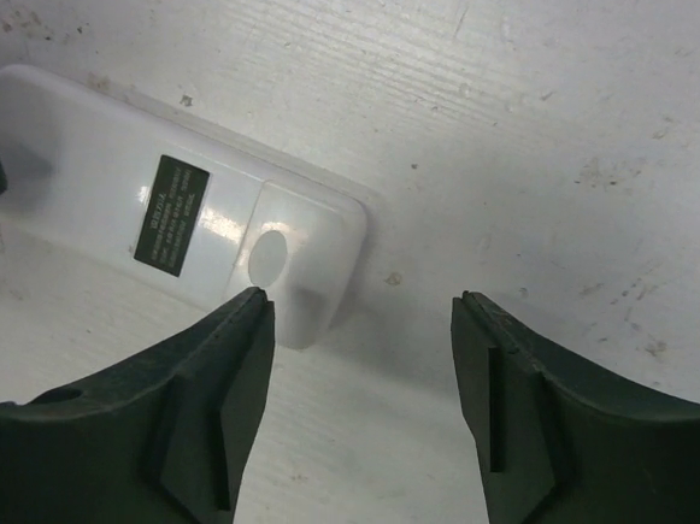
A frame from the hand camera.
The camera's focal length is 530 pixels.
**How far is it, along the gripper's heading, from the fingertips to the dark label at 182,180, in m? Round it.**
0.04 m

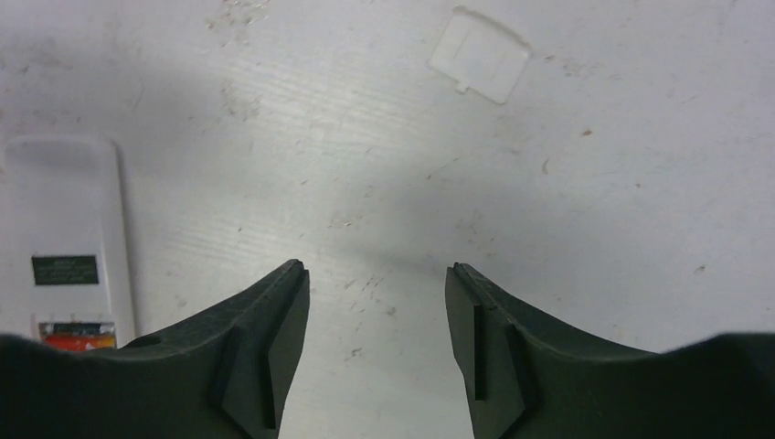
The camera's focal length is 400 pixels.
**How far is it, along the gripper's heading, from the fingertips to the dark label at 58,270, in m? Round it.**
0.04 m

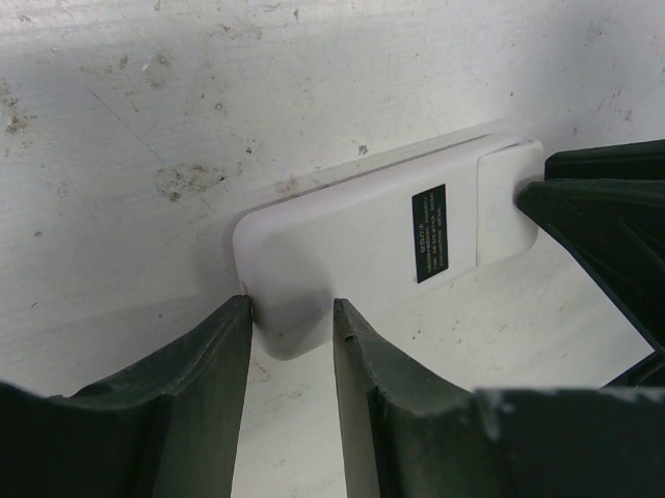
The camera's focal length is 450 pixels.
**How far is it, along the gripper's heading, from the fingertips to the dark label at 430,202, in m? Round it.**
0.04 m

